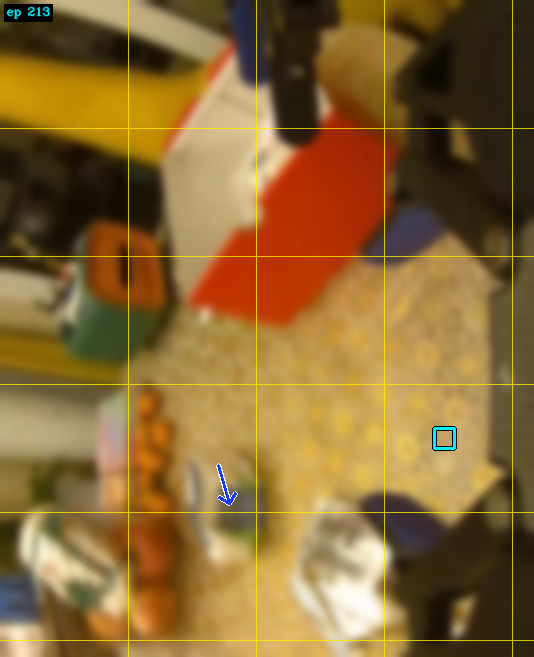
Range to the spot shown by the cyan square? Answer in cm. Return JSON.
{"result_cm": 27.3}
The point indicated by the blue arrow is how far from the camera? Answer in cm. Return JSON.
{"result_cm": 39.4}
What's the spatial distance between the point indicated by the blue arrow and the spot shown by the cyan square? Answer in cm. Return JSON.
{"result_cm": 21.8}
